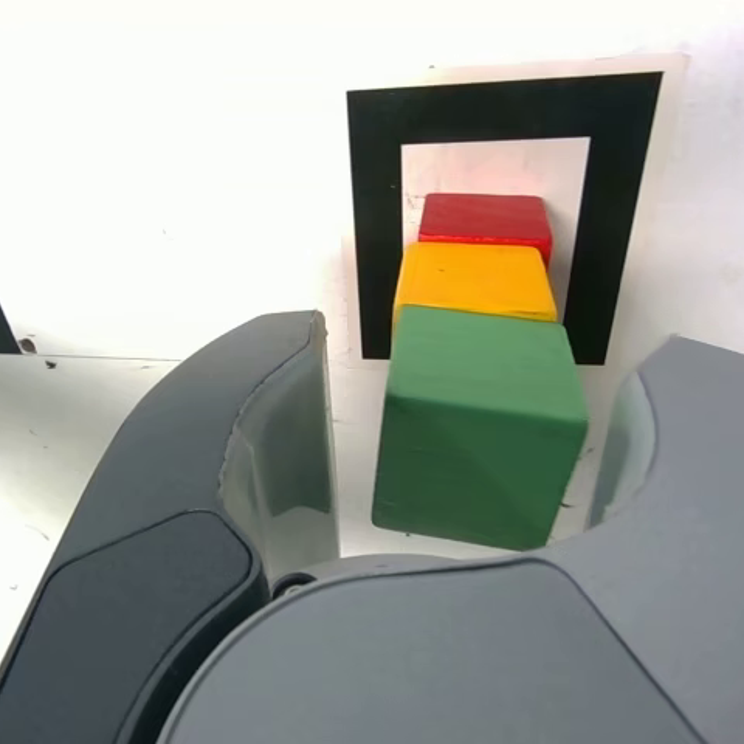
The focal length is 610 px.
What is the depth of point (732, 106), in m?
0.18
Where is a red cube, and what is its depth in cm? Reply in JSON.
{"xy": [454, 217], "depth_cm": 19.5}
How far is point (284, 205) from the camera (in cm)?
22.8
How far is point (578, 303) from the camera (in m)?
0.23
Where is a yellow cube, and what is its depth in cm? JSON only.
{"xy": [485, 279], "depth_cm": 16.1}
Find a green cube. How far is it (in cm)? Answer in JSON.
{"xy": [485, 411], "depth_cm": 11.7}
